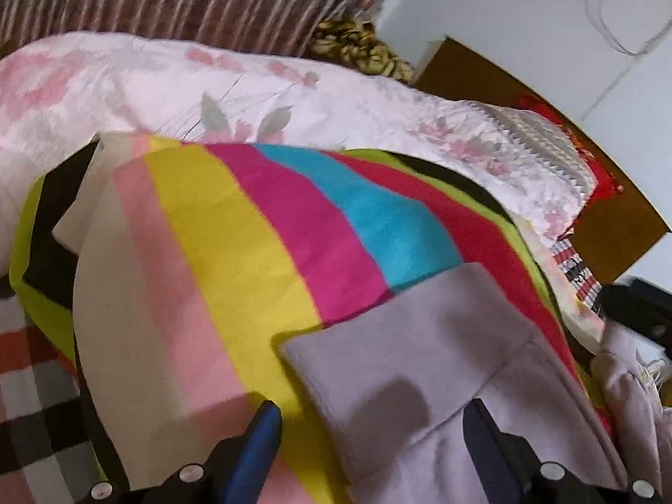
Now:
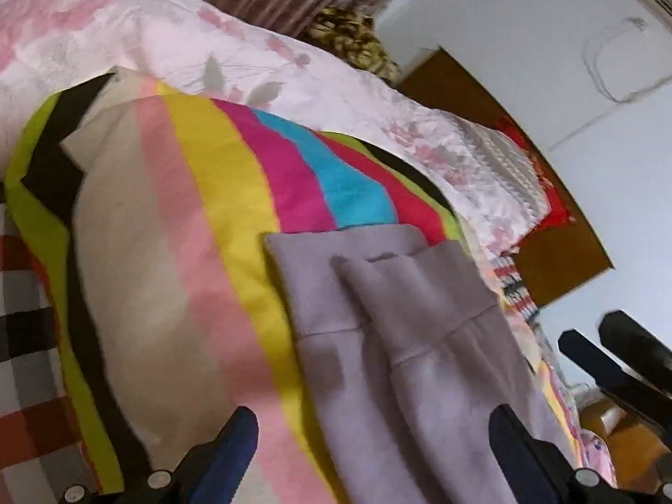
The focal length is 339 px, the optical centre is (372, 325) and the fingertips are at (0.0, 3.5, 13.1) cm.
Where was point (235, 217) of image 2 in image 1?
[242, 295]
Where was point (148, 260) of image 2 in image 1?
[145, 374]
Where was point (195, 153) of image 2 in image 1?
[185, 222]
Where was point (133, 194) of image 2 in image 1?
[121, 288]
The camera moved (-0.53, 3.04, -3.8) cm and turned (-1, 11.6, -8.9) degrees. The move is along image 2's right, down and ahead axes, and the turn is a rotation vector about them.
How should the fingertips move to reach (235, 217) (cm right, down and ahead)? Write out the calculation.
Match in image 1: (242, 295)
Lens distortion: too large to triangulate
Estimated depth ≈ 15.5 cm
Right of the camera ≈ -6.9 cm
Down from the camera ≈ -5.4 cm
Offset = (right, down, depth) − fingertips = (-6.9, -5.4, 15.5) − (0.0, 3.5, 13.1) = (-6.9, -8.9, 2.4) cm
Would the fingertips close on that exact spot? no
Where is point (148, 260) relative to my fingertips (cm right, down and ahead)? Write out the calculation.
Match in image 1: (145, 374)
Lens distortion: large, but it has little effect on this depth
Corrected for the turn = (145, 374) rotated by (1, -11.6, 8.9) degrees = (23, 328)
Parallax in x = 23 − 148 = -125 px
Pixels from centre = 23 − 372 = -349 px
Depth = (focal length × move right − pixels from centre × move ahead) / parallax = (339 × (-0.53) − (-349) × (-3.8)) / (-125) = (-179.67 − 1326.2) / (-125) = -1505.87 / (-125) = 12.0 cm
Right of the camera ≈ -9.6 cm
Down from the camera ≈ -2.8 cm
Offset = (right, down, depth) − fingertips = (-9.6, -2.8, 12.0) − (0.0, 3.5, 13.1) = (-9.6, -6.3, -1.1) cm
Would the fingertips close on that exact spot? no
